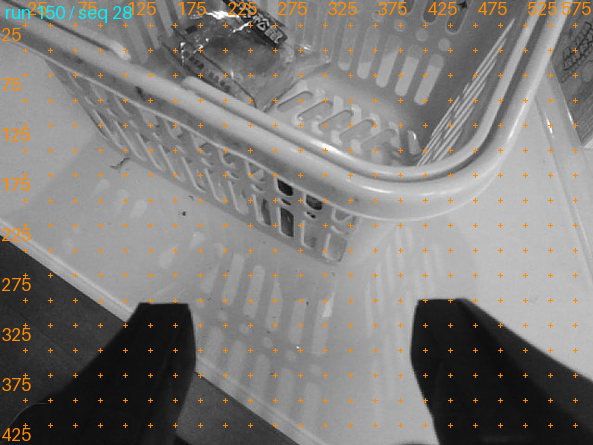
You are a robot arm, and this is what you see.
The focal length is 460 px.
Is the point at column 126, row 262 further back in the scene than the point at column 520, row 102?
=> yes
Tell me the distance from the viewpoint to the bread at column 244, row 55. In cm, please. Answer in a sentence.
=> It's roughly 38 cm from the lens.
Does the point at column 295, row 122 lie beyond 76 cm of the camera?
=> no
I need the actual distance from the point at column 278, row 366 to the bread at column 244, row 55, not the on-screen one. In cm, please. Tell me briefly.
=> 25 cm or so.
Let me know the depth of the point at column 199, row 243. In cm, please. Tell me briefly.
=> Roughly 37 cm from the viewpoint.
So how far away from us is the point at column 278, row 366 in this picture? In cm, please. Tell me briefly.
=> Roughly 33 cm.
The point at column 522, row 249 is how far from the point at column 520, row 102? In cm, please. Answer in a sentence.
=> It's about 21 cm.
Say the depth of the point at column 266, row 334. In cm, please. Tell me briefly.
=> Somewhere near 34 cm.
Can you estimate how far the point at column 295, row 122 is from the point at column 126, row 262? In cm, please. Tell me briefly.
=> 19 cm
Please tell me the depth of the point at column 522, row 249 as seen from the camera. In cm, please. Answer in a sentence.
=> I'd say 38 cm.
